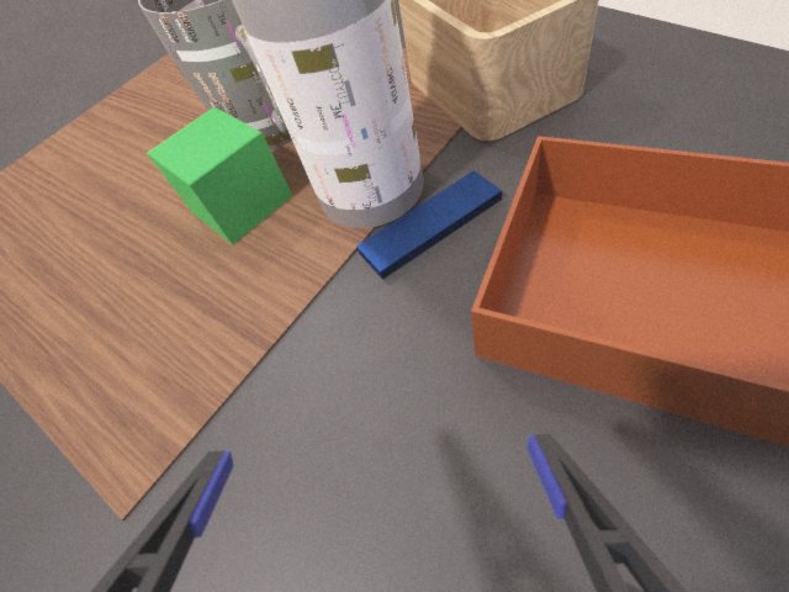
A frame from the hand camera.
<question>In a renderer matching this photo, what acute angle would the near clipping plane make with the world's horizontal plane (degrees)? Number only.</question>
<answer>36</answer>
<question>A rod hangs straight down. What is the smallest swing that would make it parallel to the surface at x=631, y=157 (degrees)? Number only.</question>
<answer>0</answer>
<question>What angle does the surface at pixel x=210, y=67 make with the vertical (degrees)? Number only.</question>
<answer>3</answer>
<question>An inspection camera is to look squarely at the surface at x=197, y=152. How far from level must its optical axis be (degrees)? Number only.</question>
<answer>90</answer>
